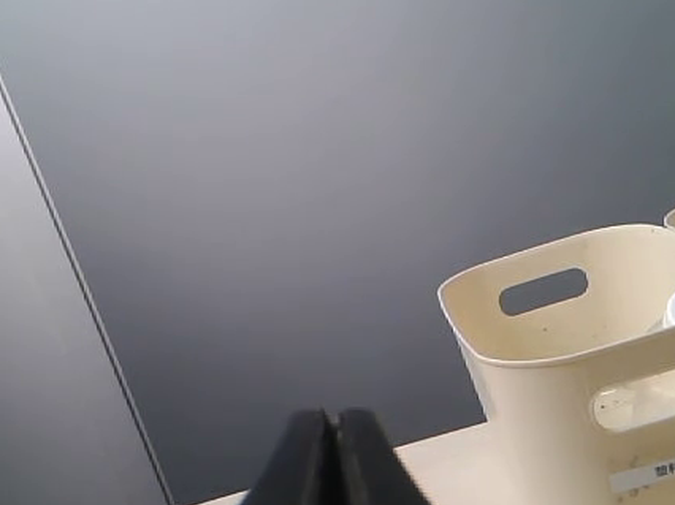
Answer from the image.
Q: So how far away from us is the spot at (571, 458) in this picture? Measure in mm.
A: About 470 mm
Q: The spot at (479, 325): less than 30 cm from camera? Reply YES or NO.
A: NO
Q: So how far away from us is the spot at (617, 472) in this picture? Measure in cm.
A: About 46.6 cm
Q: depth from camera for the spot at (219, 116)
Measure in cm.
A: About 87.6 cm
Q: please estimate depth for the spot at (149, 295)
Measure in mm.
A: About 929 mm
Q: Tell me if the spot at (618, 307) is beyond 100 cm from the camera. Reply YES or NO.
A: NO
